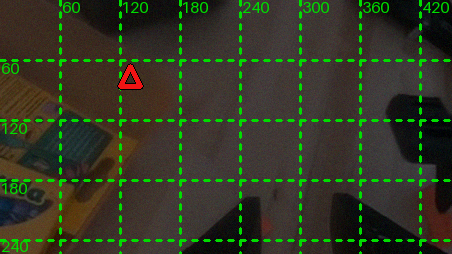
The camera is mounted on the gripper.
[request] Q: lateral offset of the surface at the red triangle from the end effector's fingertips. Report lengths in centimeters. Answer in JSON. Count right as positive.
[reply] {"right_cm": -9.2}
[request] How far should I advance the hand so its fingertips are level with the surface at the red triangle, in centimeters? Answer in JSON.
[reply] {"result_cm": 15.1}
